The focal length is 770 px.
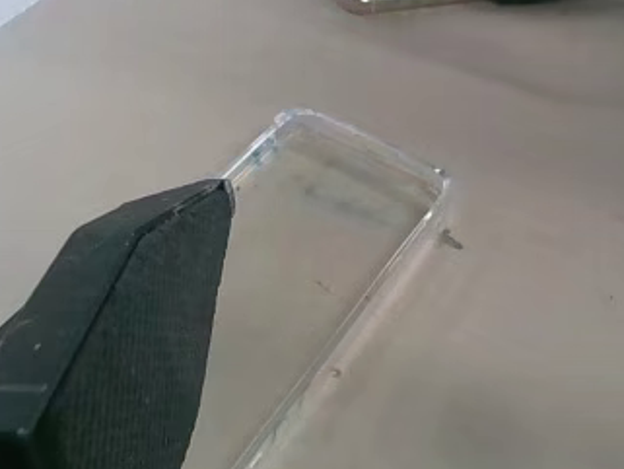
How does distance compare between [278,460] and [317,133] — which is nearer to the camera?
[278,460]

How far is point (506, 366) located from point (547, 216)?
5.4cm

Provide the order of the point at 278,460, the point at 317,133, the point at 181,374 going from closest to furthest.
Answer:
1. the point at 181,374
2. the point at 278,460
3. the point at 317,133

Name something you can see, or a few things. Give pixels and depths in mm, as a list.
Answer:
- case [325, 288]: 197 mm

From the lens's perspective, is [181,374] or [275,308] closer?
[181,374]

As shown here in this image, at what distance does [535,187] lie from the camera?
0.735 ft

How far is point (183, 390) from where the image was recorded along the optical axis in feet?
0.290

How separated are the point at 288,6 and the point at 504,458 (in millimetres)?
187

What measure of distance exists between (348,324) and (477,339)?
32mm

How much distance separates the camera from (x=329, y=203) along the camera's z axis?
217 millimetres

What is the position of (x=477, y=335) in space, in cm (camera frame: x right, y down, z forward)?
(4.1, 2.5, 18.8)

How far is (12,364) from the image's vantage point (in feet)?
0.215

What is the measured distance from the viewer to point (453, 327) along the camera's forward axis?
19.0cm

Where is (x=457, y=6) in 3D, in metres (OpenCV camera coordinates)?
(0.058, -0.091, 0.295)

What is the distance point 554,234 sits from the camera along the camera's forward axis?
21.2cm

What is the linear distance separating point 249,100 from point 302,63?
28 mm

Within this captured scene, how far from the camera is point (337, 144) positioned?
0.233m

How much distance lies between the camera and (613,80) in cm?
26.7
